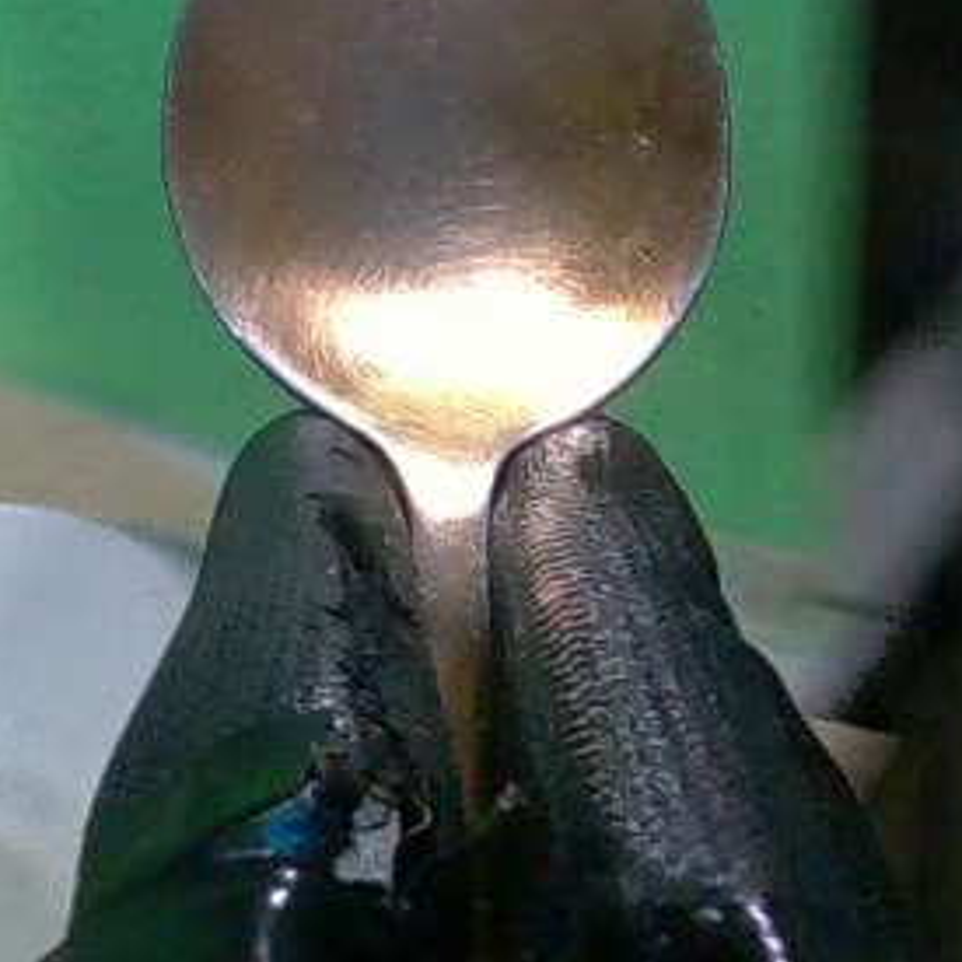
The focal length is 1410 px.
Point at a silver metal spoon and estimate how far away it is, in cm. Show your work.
Location: (446, 61)
Edges: (239, 339), (721, 60)
Apparent size = sqrt((721 - 239)**2 + (339 - 60)**2) = 557 px
Actual size ~ 4.3 cm
Distance = focal length * actual size / apparent size = 1410 * 4.3 / 557 = 10.9 cm
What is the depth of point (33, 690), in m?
0.281
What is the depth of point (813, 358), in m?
0.268
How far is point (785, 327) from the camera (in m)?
0.266
